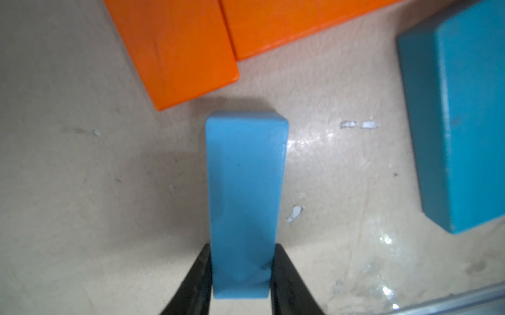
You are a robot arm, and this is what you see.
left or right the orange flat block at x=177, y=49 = left
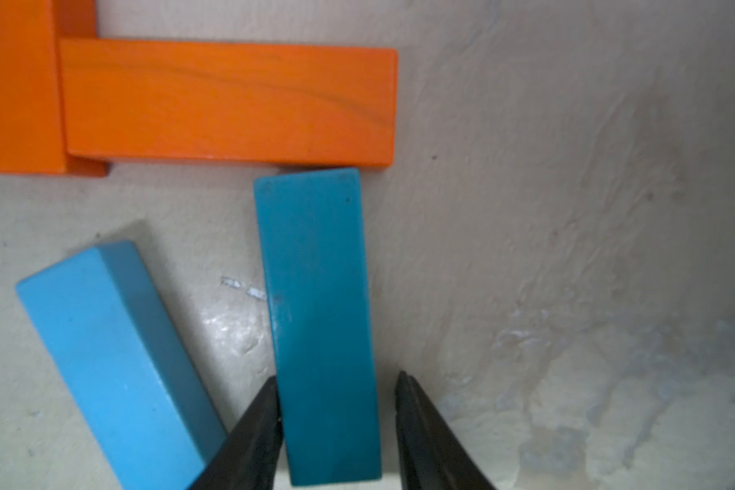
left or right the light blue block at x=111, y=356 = left
